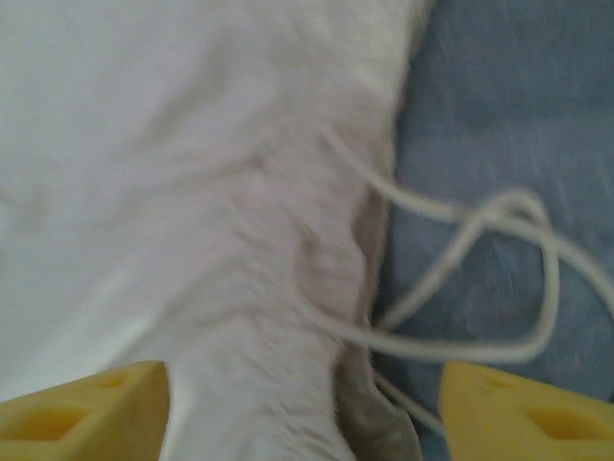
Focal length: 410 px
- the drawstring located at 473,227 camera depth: 171 millimetres
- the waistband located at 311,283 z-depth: 167 millimetres
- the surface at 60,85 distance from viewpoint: 272 millimetres
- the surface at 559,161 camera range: 159 millimetres
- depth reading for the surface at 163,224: 230 millimetres
